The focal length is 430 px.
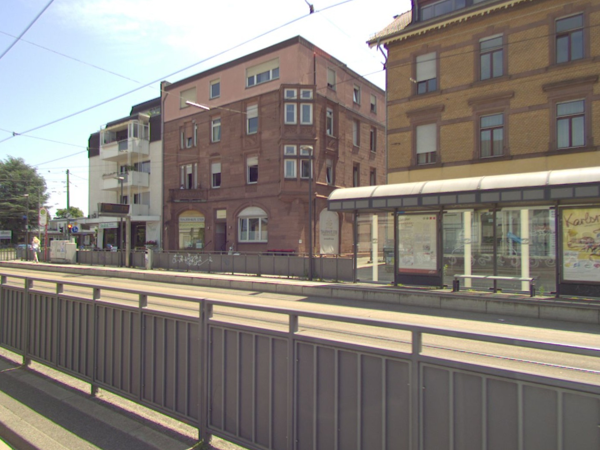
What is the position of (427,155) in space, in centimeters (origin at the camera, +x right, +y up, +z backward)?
(656, 356, -2368)

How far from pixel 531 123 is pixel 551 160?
1865mm

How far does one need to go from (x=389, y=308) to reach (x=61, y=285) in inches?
504

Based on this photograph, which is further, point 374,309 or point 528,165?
point 528,165

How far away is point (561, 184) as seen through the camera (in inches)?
400

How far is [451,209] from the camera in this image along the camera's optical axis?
13.1 meters

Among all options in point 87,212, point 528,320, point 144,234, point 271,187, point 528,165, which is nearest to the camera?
point 528,320

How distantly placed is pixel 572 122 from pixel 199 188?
23319 millimetres

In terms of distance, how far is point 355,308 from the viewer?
11.5 m

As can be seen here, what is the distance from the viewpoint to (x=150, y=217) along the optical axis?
36591 mm

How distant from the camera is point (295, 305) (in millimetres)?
11878

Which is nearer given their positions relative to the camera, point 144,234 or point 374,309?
point 374,309

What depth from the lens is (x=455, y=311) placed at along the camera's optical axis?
422 inches

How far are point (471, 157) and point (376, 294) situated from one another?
13150 millimetres

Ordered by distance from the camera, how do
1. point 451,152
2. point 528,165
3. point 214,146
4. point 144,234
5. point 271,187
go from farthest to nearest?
point 144,234
point 214,146
point 271,187
point 451,152
point 528,165

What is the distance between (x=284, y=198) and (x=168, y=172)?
42.1ft

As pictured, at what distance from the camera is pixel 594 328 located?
917 cm

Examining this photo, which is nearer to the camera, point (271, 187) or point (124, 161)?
point (271, 187)

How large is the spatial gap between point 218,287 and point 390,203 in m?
6.60

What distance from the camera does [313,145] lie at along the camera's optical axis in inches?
1107

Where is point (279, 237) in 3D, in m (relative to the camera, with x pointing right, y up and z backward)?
(-1.37, -0.82, -28.52)

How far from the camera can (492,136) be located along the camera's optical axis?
22.0m

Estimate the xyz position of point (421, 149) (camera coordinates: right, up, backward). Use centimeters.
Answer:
(629, 387, -2384)
